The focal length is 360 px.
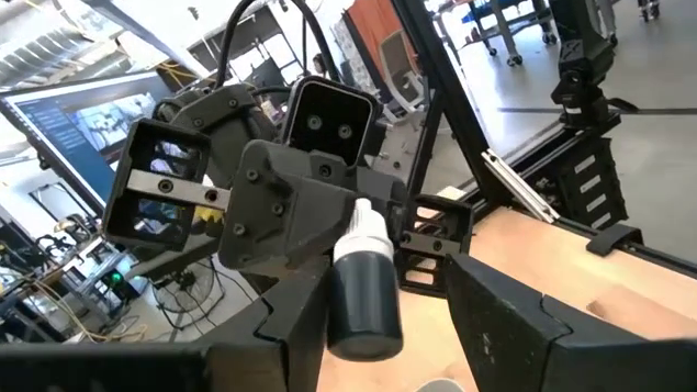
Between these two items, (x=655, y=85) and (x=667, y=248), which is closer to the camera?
(x=667, y=248)

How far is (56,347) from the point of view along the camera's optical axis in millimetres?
35

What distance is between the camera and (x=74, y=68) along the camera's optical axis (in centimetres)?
373.8

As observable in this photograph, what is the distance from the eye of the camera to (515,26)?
12.939 feet

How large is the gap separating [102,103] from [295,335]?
1.292m

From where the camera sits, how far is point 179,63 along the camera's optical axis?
4193mm

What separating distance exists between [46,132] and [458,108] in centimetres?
97.7

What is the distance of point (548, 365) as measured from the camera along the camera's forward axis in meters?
0.059

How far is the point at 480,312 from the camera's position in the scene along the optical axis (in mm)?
82

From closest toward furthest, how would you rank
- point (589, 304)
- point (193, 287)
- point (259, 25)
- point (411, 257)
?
point (411, 257), point (589, 304), point (193, 287), point (259, 25)

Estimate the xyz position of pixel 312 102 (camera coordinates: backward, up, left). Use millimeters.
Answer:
(-194, 51, 20)

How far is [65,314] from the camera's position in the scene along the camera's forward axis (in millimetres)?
3671

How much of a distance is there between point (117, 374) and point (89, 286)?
502.0 centimetres

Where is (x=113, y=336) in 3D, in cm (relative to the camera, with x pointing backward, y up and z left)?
(-354.1, -141.2, 235.9)

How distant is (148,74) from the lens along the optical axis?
1.362m

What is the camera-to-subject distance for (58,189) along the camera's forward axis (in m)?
3.961

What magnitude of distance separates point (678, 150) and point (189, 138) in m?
2.283

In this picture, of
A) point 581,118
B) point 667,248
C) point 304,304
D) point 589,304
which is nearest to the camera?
point 304,304

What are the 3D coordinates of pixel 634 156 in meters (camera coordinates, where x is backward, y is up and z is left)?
(-1.825, 0.206, -1.495)

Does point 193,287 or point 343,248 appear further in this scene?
point 193,287

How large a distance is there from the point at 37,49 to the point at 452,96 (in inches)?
171.73

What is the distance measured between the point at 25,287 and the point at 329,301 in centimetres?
471.0

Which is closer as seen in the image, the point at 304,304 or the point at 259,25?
the point at 304,304
